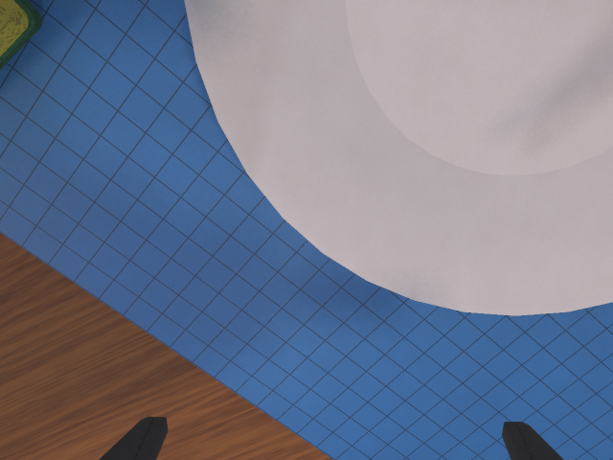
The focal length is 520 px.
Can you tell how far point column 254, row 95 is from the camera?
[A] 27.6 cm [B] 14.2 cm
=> [B]
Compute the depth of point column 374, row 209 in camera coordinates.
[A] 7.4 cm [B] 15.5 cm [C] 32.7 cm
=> [B]
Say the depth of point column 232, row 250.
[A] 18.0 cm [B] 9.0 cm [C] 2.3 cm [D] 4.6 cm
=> [A]
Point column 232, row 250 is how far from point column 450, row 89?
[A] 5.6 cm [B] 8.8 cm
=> [B]
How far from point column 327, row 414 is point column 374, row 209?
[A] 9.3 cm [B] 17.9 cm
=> [A]
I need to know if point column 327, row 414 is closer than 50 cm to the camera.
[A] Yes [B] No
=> [A]
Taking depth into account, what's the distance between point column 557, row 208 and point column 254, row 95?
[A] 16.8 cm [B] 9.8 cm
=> [B]
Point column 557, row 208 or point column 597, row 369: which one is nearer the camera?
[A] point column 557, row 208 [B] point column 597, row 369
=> [A]
